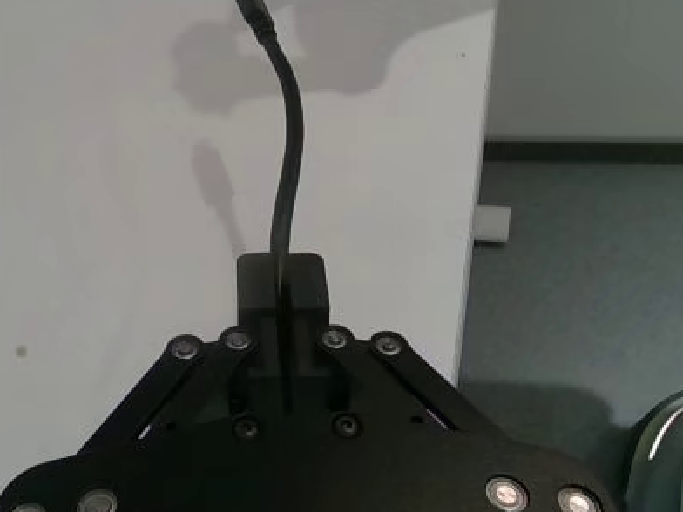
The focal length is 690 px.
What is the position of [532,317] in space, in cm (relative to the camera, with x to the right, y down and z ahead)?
(27.3, 8.9, 103.6)

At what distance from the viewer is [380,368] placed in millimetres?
145

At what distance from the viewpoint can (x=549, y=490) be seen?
10.7cm

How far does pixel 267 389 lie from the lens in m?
0.144

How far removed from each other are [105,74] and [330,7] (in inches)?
5.22

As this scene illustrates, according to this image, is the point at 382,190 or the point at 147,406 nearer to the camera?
the point at 147,406

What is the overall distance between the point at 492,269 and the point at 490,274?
0.011 m

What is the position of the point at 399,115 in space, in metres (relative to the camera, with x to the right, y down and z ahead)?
(0.028, -0.068, 0.338)

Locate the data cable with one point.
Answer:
(291, 143)

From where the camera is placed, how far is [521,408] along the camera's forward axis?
0.962 meters

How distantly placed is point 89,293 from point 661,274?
38.87 inches

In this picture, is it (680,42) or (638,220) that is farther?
(638,220)

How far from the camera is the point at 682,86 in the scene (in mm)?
892

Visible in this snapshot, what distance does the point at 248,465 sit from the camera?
106 mm

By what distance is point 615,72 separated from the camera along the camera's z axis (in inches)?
34.72

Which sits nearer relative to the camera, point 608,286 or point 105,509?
point 105,509

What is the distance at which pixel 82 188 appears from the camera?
312mm

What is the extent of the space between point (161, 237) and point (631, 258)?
3.117 ft
